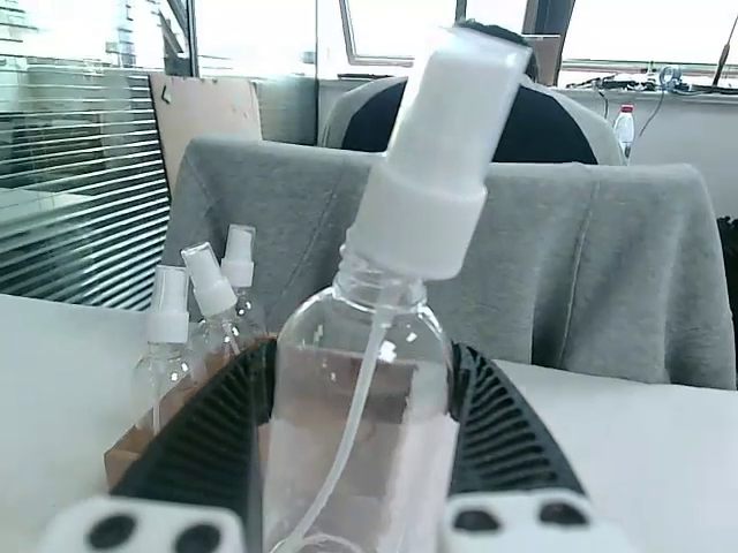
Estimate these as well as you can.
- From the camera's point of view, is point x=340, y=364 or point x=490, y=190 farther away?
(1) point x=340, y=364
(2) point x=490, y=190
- (2)
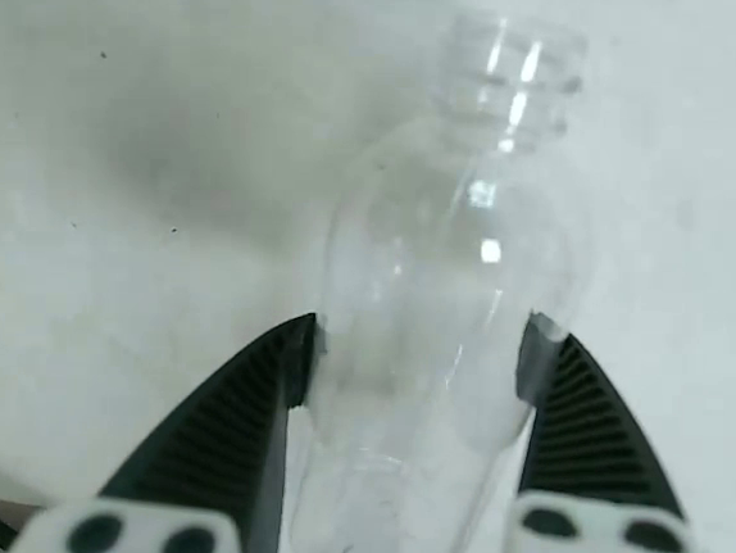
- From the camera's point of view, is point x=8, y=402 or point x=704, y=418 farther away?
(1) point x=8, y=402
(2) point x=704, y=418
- (1)
